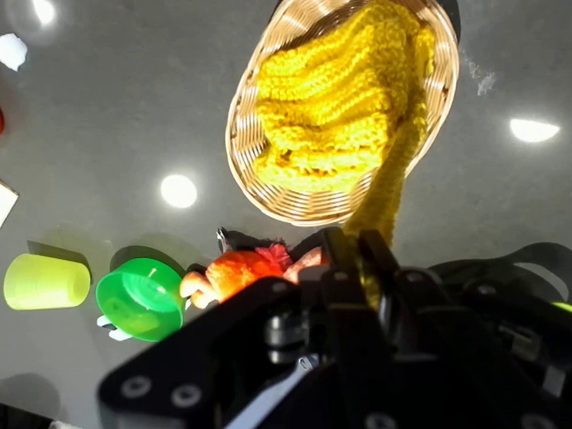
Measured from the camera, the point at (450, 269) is 482 millimetres away.
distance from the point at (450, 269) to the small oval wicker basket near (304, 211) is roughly 183 millimetres
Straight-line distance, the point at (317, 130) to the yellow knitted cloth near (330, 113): 16 millimetres.
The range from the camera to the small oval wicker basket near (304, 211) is 425 millimetres.
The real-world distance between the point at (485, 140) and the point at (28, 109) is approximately 481 millimetres.
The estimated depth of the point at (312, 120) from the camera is 325 millimetres.
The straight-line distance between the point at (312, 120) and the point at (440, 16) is 113 millimetres.
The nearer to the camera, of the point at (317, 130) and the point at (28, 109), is the point at (317, 130).
